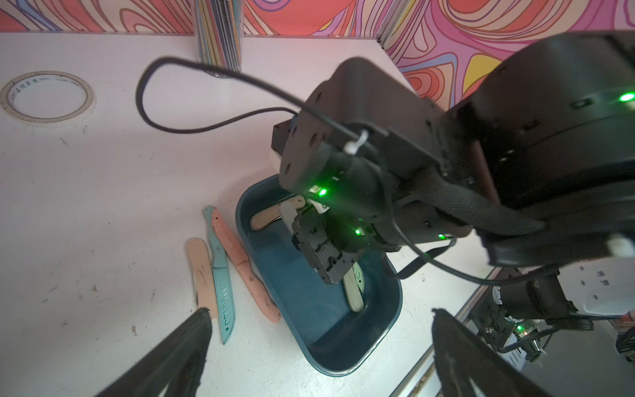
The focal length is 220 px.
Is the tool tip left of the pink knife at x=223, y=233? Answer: No
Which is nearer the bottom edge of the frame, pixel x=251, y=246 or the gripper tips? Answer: The gripper tips
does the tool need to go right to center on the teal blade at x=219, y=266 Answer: No
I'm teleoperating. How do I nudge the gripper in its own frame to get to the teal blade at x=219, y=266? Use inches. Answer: left by 5.1, down by 4.8, forward by 6.2
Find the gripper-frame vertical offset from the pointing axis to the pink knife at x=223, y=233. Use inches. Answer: down by 3.6
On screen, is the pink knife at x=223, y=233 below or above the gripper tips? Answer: Above
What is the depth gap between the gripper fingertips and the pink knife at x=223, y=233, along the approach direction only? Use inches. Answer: 7.3
